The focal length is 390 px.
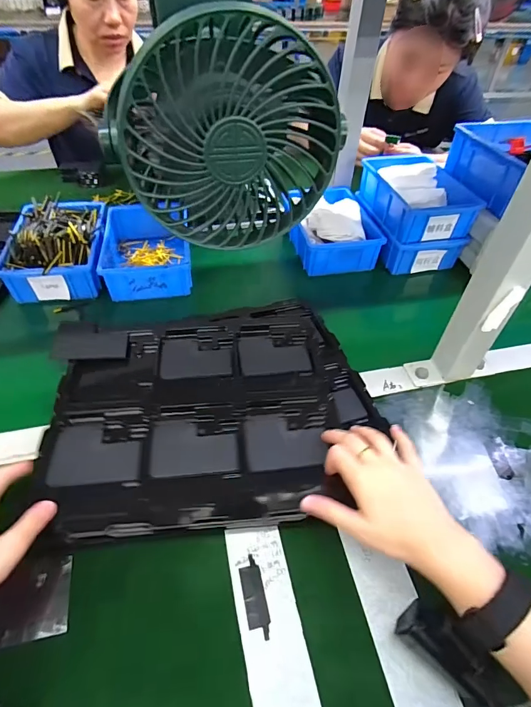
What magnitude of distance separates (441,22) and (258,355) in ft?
2.696

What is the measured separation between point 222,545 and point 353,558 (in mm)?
125

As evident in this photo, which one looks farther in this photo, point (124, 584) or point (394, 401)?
point (394, 401)

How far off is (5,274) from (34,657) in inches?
18.69

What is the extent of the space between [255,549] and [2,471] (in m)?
0.240

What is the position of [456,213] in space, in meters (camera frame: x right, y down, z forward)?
(0.305, -0.224, 0.628)

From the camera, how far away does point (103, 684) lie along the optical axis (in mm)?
306

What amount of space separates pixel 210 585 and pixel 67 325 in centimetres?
37.7

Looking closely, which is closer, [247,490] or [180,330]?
[247,490]

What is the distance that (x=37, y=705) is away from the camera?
11.60 inches

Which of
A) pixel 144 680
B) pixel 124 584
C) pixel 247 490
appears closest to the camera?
pixel 144 680

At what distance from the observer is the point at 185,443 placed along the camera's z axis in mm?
426

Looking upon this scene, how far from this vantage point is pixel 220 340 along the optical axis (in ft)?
1.759

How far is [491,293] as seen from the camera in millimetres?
424

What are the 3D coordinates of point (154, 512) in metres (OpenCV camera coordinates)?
(-0.104, 0.149, 0.369)

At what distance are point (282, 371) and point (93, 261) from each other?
0.335 meters

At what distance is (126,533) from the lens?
35.9 centimetres

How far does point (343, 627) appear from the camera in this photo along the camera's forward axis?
338 mm

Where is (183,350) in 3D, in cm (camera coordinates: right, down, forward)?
(-10.8, -0.4, 52.3)

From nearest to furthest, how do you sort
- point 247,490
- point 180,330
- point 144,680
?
1. point 144,680
2. point 247,490
3. point 180,330

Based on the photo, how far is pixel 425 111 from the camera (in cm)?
104.3

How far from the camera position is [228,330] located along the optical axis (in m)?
0.546

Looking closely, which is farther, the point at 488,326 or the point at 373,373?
the point at 373,373
